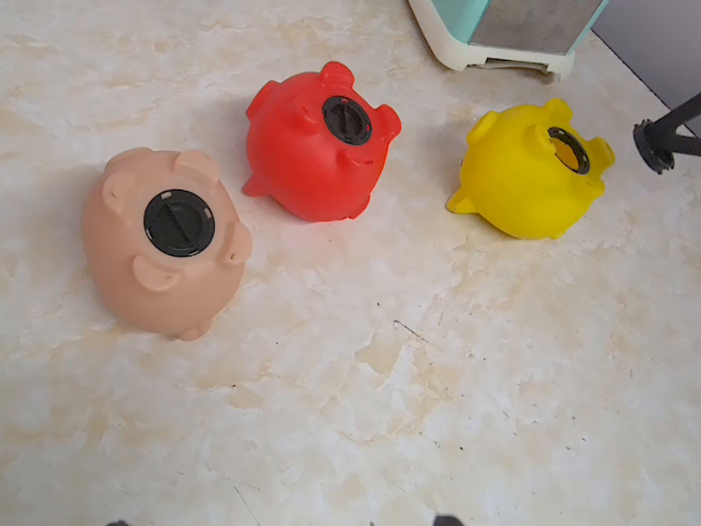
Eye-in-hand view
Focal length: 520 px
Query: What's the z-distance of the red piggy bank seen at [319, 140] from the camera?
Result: 38.2 centimeters.
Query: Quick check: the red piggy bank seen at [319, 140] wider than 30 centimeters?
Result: Nope.
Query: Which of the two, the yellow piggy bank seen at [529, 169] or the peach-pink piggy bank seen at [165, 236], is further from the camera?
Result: The yellow piggy bank.
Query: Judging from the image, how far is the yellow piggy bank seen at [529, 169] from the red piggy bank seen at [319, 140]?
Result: 17.9 centimeters.
